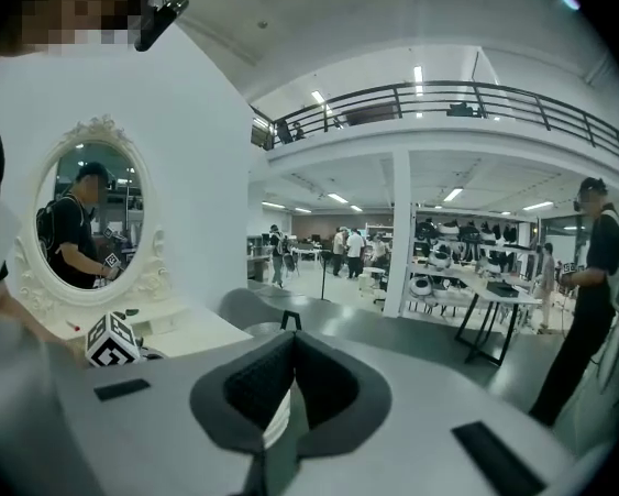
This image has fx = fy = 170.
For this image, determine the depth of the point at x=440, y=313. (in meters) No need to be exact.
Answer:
2.44 m or so.
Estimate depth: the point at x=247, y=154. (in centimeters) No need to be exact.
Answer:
The point at x=247, y=154 sits about 99 cm away.
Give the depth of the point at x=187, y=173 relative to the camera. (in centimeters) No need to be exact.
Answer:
Estimated at 64 cm.
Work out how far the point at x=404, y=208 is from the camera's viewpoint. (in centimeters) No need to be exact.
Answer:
Depth: 206 cm.
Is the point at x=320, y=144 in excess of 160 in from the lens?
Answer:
No.
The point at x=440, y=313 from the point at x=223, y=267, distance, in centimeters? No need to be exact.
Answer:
They're about 339 cm apart.
